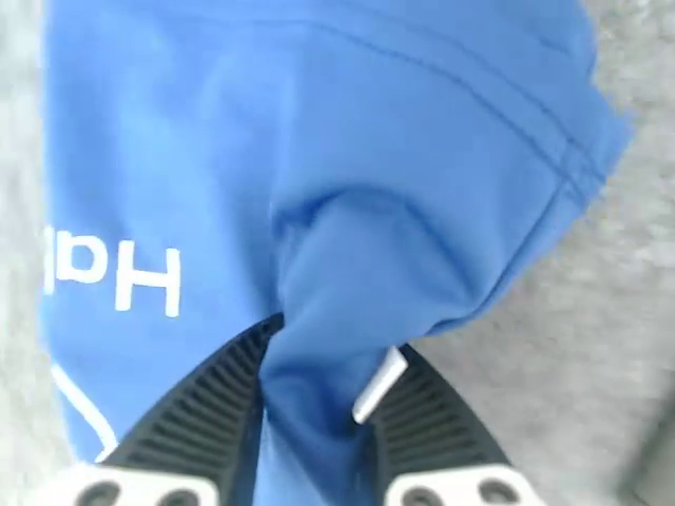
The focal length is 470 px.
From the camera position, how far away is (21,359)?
6.97 inches

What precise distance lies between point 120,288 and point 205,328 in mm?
30

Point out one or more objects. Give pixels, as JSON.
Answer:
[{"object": "blue shirt", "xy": [317, 158]}]

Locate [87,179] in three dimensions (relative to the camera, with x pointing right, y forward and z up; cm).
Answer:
(-8.1, 14.8, 2.3)

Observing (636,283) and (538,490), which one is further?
(538,490)

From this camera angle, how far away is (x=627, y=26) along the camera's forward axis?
146mm

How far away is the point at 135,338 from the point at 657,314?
182 mm

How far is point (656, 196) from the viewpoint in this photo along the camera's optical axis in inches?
6.25

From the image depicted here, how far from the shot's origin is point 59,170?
0.147 metres

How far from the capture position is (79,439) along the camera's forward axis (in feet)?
0.560

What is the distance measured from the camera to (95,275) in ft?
0.510

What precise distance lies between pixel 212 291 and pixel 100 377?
0.052 meters

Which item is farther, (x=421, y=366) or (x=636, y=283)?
(x=636, y=283)

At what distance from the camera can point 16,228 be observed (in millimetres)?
164

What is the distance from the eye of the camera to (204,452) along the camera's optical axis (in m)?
0.084

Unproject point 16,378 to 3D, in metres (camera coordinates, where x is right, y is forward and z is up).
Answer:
(-0.125, 0.179, -0.047)

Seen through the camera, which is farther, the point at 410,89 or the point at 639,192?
the point at 639,192

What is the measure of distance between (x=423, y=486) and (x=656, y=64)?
0.147m
